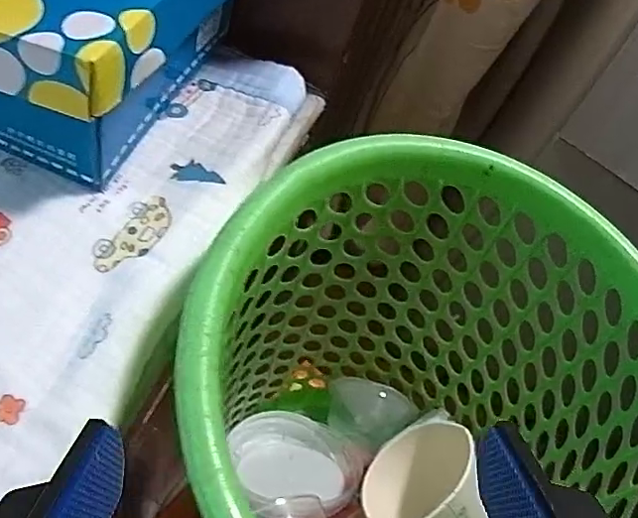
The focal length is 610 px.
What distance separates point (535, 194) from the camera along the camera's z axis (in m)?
0.317

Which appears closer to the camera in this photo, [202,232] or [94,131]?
[94,131]

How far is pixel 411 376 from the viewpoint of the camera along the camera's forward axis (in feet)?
1.435

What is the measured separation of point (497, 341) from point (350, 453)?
0.453ft

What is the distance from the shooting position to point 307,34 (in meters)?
0.360

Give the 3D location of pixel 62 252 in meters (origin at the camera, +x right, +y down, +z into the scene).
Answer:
(-0.117, -0.003, 0.262)

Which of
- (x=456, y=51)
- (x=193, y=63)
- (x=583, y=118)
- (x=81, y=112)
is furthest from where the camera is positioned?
(x=456, y=51)

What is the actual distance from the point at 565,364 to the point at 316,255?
166 mm

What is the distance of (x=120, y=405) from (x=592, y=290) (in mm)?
257

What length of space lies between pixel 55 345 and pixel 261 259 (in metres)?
0.094

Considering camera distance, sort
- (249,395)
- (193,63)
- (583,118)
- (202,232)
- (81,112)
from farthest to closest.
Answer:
(583,118)
(249,395)
(193,63)
(202,232)
(81,112)

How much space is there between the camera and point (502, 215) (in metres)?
0.329

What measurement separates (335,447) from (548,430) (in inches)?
6.07

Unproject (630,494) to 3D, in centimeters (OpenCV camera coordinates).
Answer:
(16.8, 12.5, 28.1)

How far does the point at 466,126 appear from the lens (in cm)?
90.5

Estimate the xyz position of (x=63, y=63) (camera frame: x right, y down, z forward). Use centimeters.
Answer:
(-10.1, -7.9, 22.0)

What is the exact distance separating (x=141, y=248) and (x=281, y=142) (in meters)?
0.113

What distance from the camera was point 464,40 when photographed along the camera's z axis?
2.097 ft

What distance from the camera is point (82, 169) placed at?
0.278 metres

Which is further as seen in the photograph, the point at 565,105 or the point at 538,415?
the point at 565,105

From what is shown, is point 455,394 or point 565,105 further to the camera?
point 565,105

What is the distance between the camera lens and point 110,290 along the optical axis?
25.3 centimetres

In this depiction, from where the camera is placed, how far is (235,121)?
0.336 m
